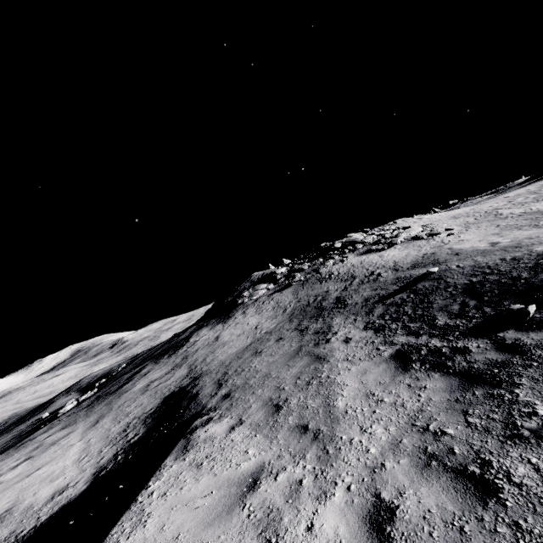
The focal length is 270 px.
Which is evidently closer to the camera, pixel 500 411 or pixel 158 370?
pixel 500 411

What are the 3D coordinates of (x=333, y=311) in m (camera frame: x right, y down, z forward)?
(2.85, 1.86, 12.56)

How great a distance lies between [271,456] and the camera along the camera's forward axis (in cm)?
461

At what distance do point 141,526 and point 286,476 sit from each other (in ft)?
6.77

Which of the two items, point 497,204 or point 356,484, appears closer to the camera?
point 356,484

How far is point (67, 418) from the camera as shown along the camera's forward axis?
42.0 feet

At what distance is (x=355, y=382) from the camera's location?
19.2 feet

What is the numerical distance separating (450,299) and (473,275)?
1781 millimetres

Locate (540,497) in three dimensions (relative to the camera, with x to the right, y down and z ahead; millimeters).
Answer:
(2384, 2007, 2410)

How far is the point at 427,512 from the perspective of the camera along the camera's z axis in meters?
2.69

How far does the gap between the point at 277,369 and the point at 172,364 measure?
8.75m

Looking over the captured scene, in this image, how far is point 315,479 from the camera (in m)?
3.71

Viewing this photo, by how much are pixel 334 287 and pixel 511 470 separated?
13.8m

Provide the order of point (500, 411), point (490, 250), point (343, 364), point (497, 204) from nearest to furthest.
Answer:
point (500, 411) < point (343, 364) < point (490, 250) < point (497, 204)

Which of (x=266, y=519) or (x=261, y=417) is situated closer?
(x=266, y=519)

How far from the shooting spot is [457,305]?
8109 millimetres

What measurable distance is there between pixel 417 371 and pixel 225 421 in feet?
15.1

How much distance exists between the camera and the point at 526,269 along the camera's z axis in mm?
8133

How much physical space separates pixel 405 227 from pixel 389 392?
22.9 metres

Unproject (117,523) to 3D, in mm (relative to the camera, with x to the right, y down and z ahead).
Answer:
(-2247, 3670, 3961)

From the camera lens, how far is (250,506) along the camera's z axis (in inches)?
139

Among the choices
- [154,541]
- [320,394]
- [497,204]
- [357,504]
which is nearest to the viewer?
[357,504]

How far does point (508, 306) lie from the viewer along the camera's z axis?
6.36m
